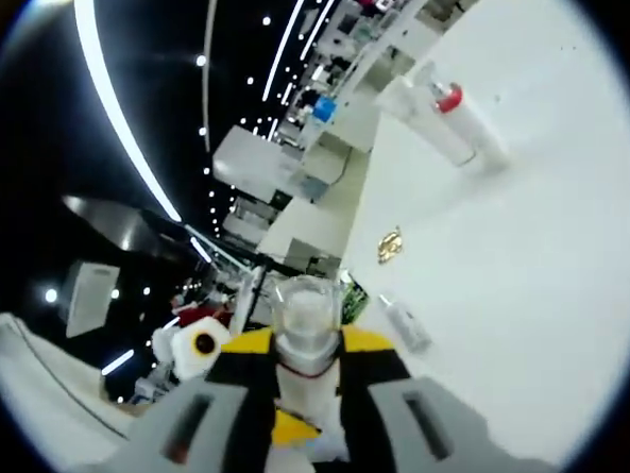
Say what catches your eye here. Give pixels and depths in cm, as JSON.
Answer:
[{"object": "packet", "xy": [390, 243], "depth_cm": 42.3}]

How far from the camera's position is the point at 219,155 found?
4.326m

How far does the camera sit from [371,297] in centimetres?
40.2

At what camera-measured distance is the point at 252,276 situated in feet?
1.999

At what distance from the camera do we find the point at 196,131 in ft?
10.820

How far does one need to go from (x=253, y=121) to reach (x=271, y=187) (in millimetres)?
1957

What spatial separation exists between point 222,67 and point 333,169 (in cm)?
272.5

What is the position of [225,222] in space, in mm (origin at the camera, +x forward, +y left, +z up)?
(5139, 2182, 333)

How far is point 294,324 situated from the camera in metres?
0.095

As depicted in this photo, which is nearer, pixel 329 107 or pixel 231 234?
pixel 329 107

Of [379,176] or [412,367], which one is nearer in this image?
[412,367]

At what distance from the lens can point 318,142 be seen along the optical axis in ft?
11.985

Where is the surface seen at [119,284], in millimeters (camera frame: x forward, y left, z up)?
(2532, 3194, -819)

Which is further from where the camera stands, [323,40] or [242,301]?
[323,40]

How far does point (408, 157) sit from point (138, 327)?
222.98 inches

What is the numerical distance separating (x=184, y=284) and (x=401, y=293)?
5.006 m

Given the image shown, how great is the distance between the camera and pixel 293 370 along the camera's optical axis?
0.306 feet

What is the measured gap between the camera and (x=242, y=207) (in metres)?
5.135
